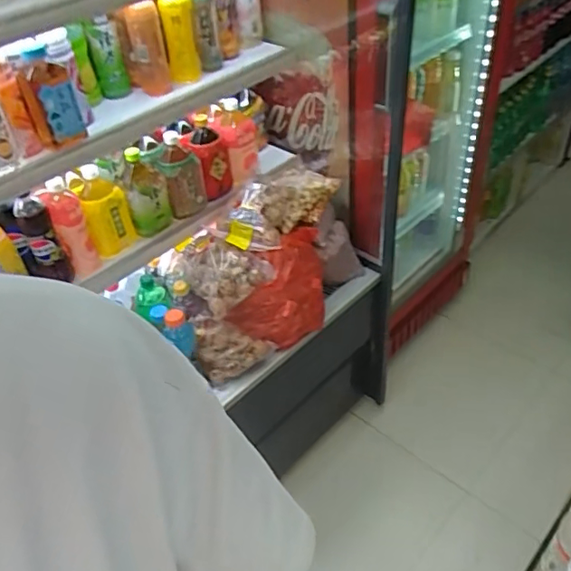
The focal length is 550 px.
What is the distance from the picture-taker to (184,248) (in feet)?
4.20

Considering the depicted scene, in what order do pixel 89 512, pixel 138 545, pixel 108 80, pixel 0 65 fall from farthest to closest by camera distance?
pixel 108 80 > pixel 0 65 > pixel 138 545 > pixel 89 512

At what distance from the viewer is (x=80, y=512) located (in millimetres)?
195

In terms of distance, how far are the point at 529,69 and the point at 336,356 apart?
142.6cm

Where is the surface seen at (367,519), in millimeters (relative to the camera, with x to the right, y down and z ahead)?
(257, 732, 1721)

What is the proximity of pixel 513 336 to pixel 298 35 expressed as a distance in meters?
1.31

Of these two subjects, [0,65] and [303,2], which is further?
[303,2]

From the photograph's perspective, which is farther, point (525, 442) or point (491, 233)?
point (491, 233)

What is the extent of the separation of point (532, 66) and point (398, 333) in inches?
45.85

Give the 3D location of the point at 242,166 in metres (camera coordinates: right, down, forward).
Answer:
(-0.112, -0.306, 1.422)

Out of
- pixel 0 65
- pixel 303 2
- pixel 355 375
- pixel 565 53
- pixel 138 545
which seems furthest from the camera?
pixel 565 53

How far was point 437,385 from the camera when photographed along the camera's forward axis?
211.9 cm

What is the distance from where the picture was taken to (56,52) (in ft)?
3.38

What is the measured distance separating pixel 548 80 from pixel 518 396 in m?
1.29

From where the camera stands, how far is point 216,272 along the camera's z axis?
1258mm

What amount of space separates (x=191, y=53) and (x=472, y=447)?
154.4 cm

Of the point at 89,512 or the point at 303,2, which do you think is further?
the point at 303,2

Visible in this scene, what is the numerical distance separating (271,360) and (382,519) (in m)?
0.75

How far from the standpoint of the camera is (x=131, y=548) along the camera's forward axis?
0.22 meters

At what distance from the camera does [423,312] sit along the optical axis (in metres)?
2.02

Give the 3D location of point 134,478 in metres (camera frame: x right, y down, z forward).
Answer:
(-0.058, 0.074, 0.212)

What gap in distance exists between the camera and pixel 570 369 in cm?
192.7

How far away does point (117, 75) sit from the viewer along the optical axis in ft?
4.00
